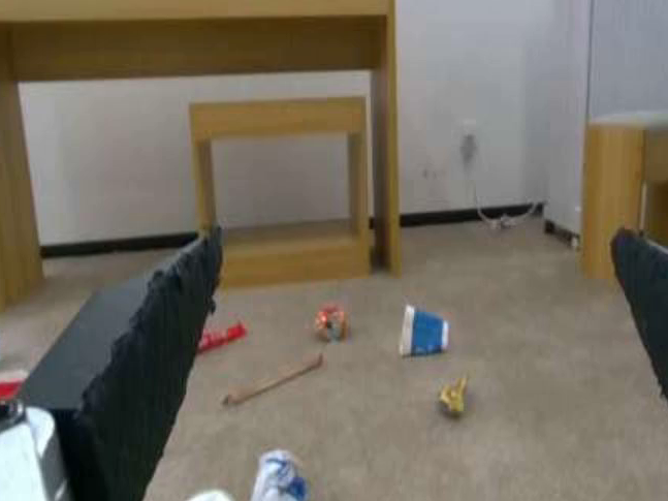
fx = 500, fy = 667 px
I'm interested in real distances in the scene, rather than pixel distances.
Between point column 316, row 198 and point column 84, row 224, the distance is 1.01 m.
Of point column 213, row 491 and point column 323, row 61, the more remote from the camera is point column 323, row 61.
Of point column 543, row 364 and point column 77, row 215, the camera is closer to point column 543, row 364.
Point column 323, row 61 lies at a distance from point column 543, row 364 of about 1.24 m.
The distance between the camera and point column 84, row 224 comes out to 2.26 m.
